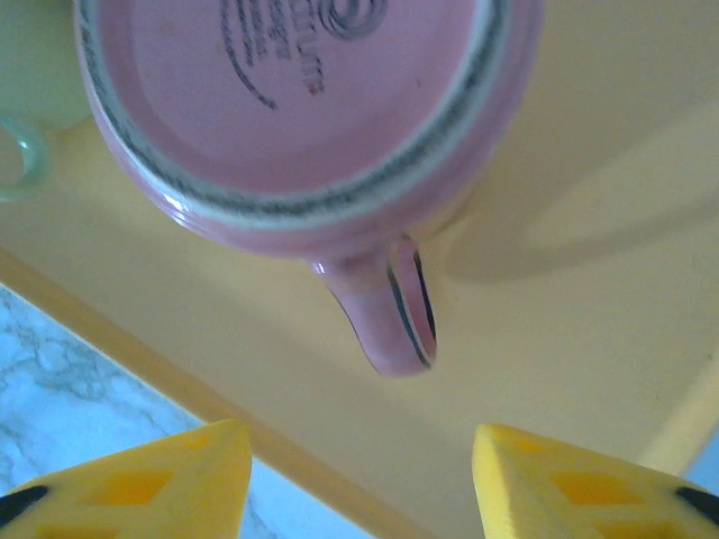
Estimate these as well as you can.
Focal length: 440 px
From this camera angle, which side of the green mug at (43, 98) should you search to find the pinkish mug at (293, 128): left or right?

right

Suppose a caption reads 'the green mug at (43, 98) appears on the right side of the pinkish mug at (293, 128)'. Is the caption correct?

no

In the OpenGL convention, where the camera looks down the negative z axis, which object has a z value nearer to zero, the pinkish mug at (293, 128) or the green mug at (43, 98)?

the pinkish mug

